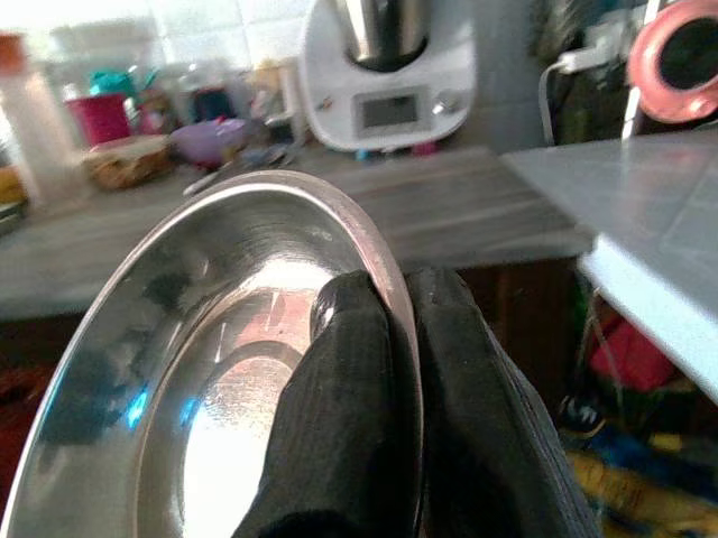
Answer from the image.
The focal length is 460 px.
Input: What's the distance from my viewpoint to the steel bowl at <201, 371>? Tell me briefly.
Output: In this image, the depth of the steel bowl at <201, 371> is roughly 17.2 cm.
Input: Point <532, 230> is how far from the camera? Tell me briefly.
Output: The depth of point <532, 230> is 38.8 cm.
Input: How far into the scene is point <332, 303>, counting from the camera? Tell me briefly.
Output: From the lens, point <332, 303> is about 8.1 cm away.
